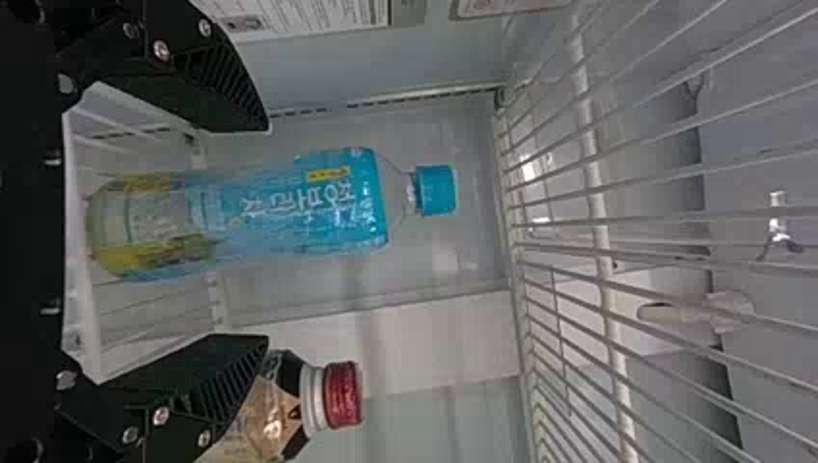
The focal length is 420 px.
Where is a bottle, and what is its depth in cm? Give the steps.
Position in the image: (178, 222)
Edge pixels: (89, 235), (454, 187)
Apparent size = √((454 - 89)² + (235 - 187)²) = 368 px
Real size ≈ 20.0 cm
Distance = focal length · real size / apparent size = 420 · 20.0 / 368 = 22.8 cm
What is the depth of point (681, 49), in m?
0.361
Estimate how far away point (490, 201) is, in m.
0.413
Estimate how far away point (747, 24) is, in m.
0.319
